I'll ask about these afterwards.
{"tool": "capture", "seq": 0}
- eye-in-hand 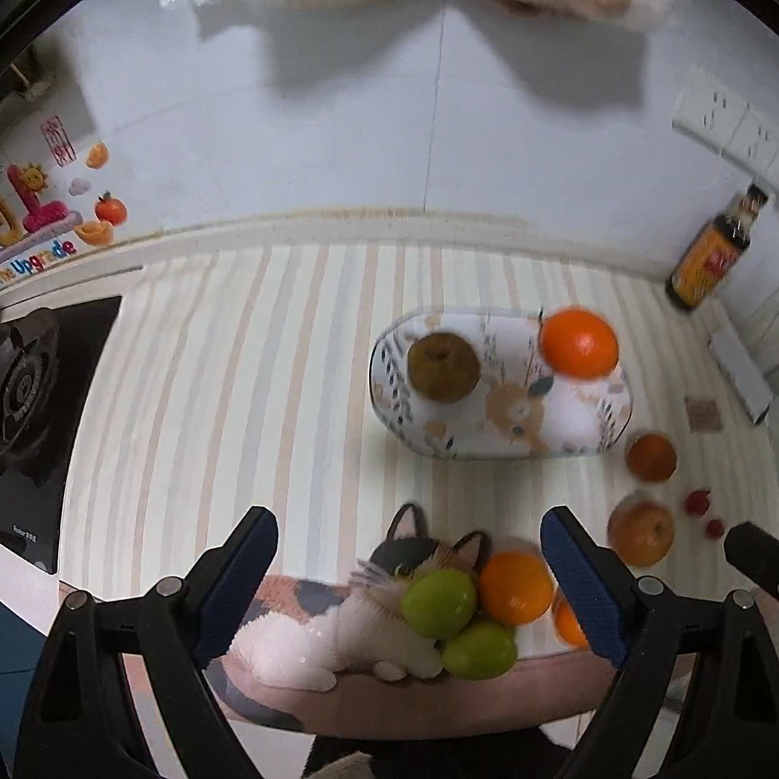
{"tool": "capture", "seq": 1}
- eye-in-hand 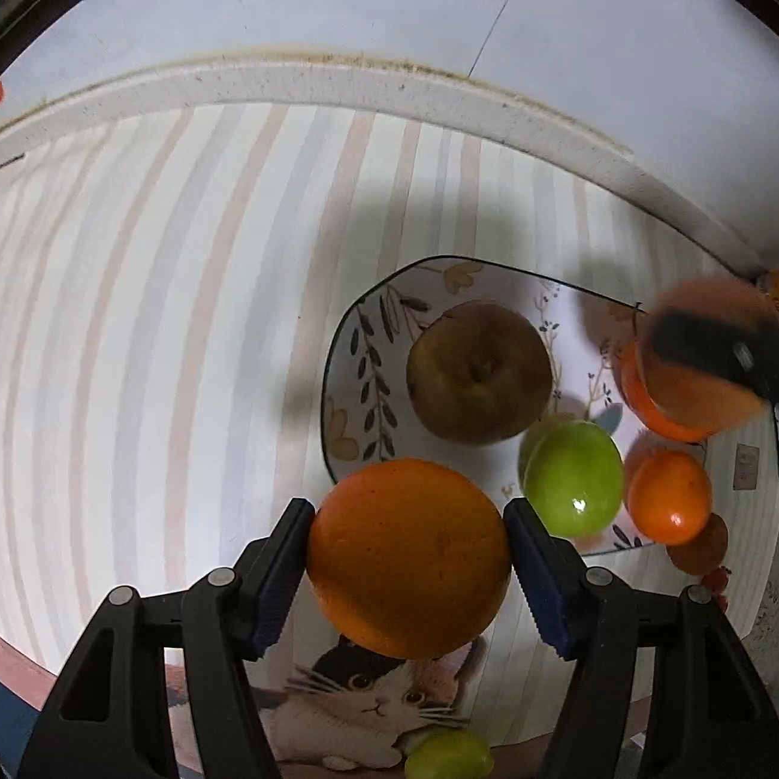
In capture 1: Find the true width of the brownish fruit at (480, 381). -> around 0.063 metres
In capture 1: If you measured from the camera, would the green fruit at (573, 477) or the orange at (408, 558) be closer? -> the orange
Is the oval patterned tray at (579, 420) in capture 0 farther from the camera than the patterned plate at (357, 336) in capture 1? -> yes
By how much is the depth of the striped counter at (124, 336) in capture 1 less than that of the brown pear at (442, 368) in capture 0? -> 0.147 metres
